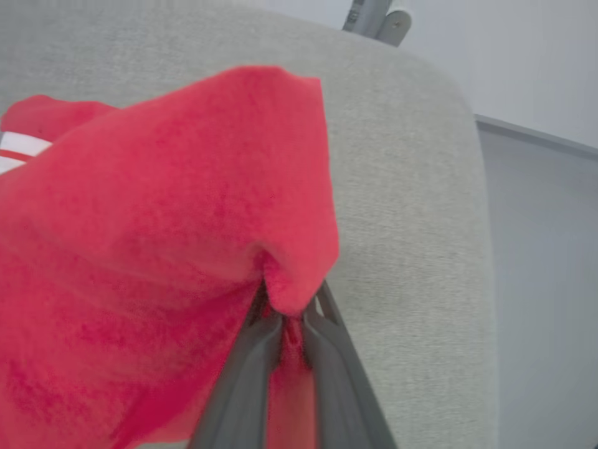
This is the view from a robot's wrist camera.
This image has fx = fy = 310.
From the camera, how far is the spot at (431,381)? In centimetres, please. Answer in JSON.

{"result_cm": 20.5}

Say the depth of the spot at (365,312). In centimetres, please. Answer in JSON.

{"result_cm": 21.8}

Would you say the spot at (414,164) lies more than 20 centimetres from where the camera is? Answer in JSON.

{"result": true}

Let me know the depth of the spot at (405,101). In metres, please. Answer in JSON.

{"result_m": 0.301}

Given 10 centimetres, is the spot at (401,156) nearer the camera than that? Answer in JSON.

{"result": false}

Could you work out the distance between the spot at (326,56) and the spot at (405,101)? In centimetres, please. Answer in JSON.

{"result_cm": 8.8}

